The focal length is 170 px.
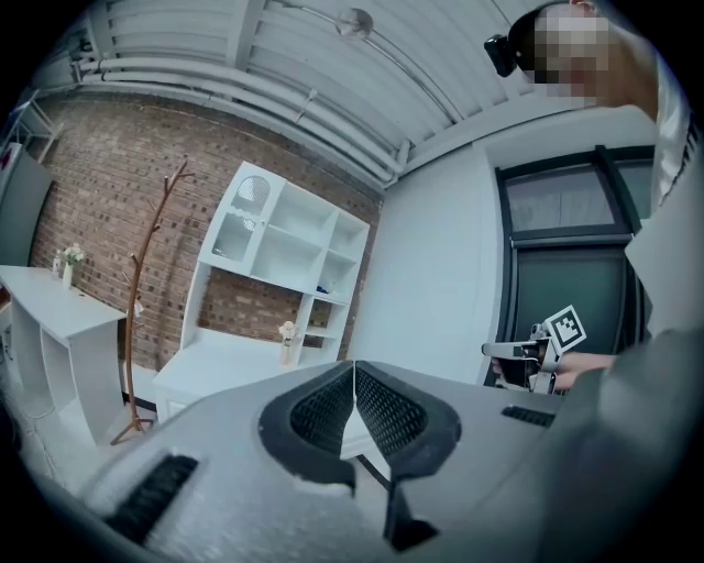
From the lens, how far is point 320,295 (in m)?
1.084

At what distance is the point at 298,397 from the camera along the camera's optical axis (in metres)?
0.063

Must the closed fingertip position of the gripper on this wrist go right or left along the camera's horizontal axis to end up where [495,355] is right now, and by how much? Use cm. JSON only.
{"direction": "right", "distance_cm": 25.9}

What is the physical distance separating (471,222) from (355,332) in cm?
132.2

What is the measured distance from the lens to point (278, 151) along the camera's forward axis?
117.7 centimetres

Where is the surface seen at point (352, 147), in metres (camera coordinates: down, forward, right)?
(-1.166, 1.217, 0.013)

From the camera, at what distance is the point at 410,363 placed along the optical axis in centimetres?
100.8

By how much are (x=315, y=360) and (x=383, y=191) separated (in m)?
1.906

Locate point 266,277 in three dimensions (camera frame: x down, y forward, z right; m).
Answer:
(-0.028, 1.109, -0.600)

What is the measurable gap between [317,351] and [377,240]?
1229mm

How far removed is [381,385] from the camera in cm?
7.9

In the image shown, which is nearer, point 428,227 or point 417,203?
point 428,227

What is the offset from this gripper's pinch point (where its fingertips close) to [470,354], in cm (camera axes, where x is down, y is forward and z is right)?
(32.2, 59.5, 60.2)

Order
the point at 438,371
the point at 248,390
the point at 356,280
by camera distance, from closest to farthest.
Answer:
the point at 248,390 < the point at 438,371 < the point at 356,280

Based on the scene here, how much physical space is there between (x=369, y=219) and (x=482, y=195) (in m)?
1.093

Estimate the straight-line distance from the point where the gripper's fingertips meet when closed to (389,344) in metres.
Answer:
1.204

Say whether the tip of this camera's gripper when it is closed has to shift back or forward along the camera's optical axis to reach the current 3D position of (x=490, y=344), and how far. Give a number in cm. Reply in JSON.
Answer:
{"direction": "forward", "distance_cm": 14.1}

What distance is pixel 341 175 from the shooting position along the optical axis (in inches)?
60.19

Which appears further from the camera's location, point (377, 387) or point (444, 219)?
point (444, 219)

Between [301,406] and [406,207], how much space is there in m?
1.723

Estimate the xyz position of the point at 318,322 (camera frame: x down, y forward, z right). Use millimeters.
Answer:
(357, 1399, -282)

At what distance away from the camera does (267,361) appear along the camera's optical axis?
3.153 ft

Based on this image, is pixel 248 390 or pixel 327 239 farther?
pixel 327 239

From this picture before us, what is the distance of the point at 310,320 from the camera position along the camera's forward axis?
1366 mm

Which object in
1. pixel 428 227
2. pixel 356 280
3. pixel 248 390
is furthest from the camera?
pixel 356 280

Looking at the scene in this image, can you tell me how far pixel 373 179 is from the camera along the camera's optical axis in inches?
61.13

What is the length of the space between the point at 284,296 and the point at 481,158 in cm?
187.1
